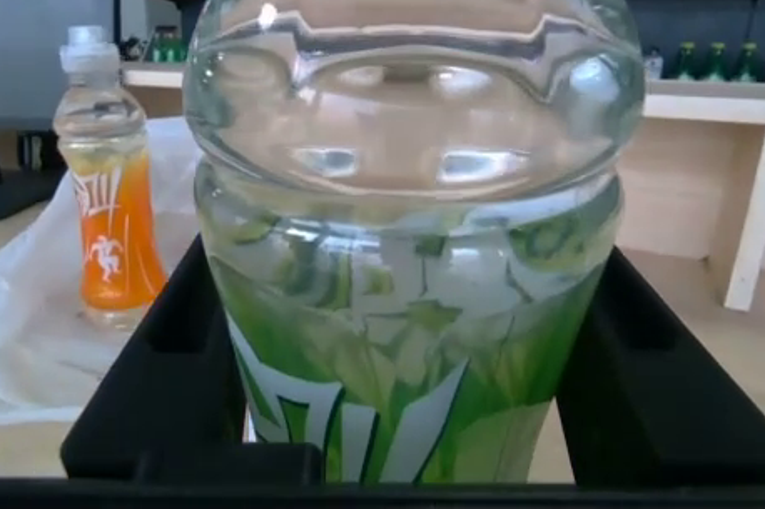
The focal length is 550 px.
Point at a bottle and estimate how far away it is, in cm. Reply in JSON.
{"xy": [101, 132], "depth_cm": 40.2}
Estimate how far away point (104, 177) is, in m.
0.410
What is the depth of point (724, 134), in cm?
51.4
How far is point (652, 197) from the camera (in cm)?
56.3
